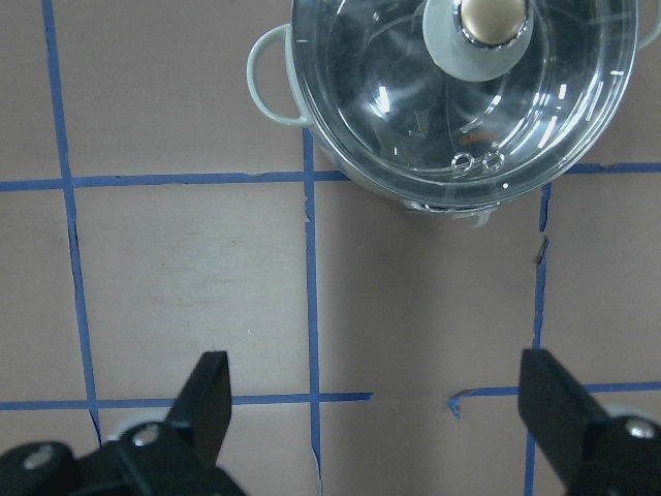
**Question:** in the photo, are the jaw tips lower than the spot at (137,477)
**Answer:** No

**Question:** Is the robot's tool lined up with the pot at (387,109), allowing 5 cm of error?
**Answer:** No

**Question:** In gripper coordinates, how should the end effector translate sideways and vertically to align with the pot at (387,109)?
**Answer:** Right: 2.4 cm, up: 10.1 cm

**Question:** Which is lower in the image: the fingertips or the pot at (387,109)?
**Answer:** The fingertips

